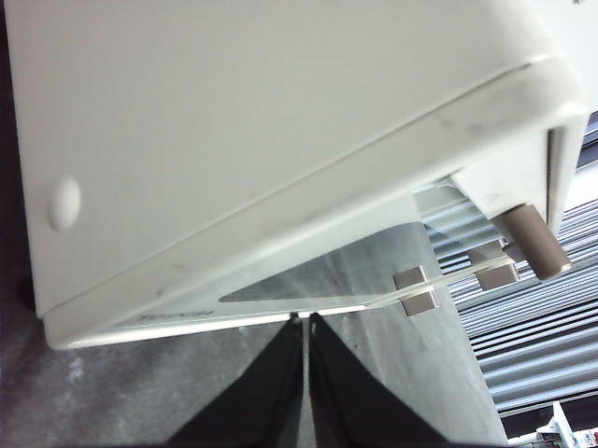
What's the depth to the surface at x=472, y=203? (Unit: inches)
~5.6 inches
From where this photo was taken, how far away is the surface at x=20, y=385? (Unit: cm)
~16.7 centimetres
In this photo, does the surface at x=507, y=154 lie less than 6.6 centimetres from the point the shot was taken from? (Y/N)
N
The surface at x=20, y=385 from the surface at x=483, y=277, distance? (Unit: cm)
~35.1 centimetres
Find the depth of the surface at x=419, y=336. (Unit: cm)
~64.7 centimetres
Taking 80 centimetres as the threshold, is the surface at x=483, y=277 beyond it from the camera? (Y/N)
N
